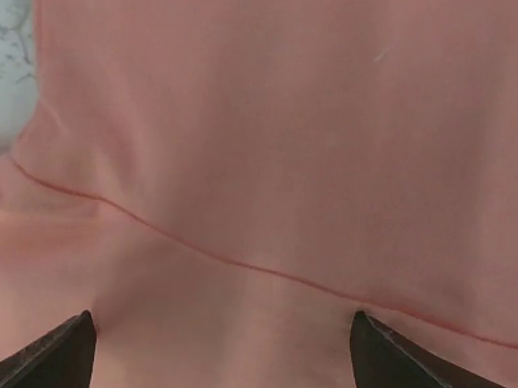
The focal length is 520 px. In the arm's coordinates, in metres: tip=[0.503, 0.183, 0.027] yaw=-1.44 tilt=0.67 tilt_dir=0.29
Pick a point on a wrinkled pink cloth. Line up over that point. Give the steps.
Wrinkled pink cloth: at (285, 135)
Where the gripper would land: (226, 317)
Gap right in the picture ~ 0.017 m
Gap up in the picture ~ 0.054 m
Picture right, in the arm's axes = (cos(yaw), sin(yaw)) = (cos(-1.44), sin(-1.44)) = (0.130, -0.991)
Picture up, in the arm's axes = (-sin(yaw), cos(yaw)) = (0.991, 0.130)
Move = gap right * picture right + gap up * picture up = 0.017 * (0.130, -0.991) + 0.054 * (0.991, 0.130) = (0.056, -0.010) m
Goal = tip + move = (0.503, 0.183) + (0.056, -0.010) = (0.559, 0.173) m
Length of the move = sqrt(0.056**2 + (-0.010)**2) = 0.057 m
Lined up already (within 0.02 m)? 0.057 >= 0.02, so no
